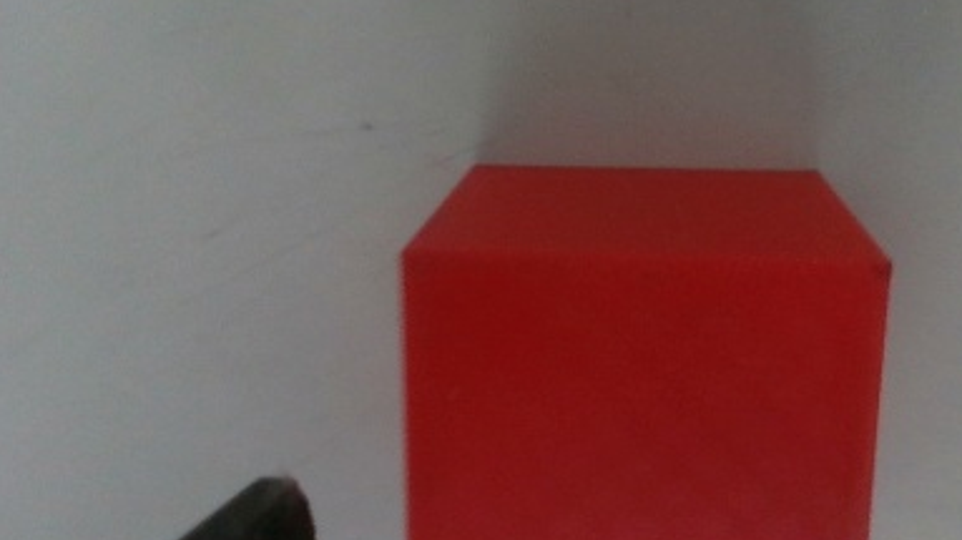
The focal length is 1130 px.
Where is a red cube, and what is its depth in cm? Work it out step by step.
Pixel: (646, 428)
Opposite edges: (406, 424), (876, 435)
Apparent size = sqrt((876 - 406)^2 + (435 - 424)^2) = 470 px
Actual size: about 4.5 cm
Depth = focal length * actual size / apparent size = 1130 * 4.5 / 470 = 10.8 cm
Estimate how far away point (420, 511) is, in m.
0.112
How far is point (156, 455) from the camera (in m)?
0.166
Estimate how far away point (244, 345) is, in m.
0.162
